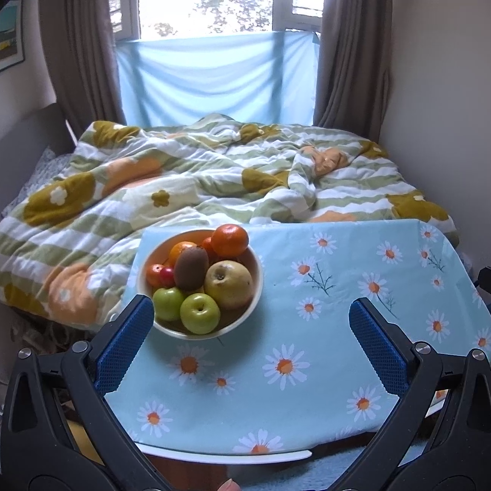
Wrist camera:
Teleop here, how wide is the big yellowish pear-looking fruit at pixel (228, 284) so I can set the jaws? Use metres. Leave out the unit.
0.070

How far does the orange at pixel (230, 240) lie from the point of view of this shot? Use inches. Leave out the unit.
13.5

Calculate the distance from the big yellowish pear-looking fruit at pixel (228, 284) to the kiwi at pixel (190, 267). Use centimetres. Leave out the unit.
5.9

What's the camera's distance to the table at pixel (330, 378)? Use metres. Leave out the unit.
0.266

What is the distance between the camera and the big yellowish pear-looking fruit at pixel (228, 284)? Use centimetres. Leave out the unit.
30.1

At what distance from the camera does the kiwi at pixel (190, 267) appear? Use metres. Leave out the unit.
0.314

